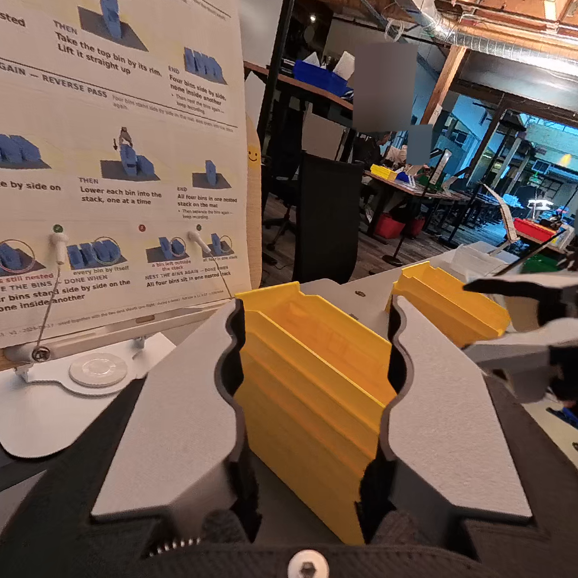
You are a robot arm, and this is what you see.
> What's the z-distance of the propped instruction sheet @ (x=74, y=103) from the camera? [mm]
Its depth is about 297 millimetres.
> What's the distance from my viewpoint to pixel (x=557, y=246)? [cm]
332.6 centimetres or so.
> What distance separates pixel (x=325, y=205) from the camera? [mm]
Around 1166 millimetres.
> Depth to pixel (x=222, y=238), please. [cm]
I'd estimate 42.3 centimetres.
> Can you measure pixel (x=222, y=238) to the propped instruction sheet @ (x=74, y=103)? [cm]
My estimate is 17.2 centimetres.
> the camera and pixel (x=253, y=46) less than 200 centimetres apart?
Nope
